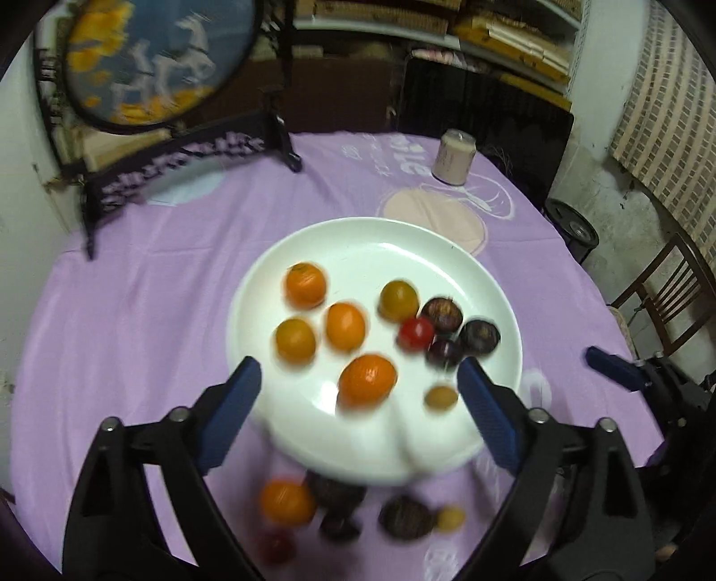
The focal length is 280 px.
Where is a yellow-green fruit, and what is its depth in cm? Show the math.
Position in the image: (398, 301)
Edge pixels: (394, 323), (404, 280)
Apparent size = √((404 - 394)² + (323 - 280)²) = 44 px
True size ≈ 3.9 cm
Depth = focal length · true size / apparent size = 280 · 3.9 / 44 = 24.8 cm
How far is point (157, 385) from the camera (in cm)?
18.2
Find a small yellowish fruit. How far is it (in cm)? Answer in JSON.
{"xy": [441, 398], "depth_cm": 19.0}
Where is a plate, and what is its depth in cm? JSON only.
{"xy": [358, 242], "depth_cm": 29.9}
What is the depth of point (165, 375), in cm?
19.0
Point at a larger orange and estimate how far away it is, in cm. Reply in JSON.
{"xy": [368, 379], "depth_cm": 16.2}
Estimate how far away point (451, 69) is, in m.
0.78
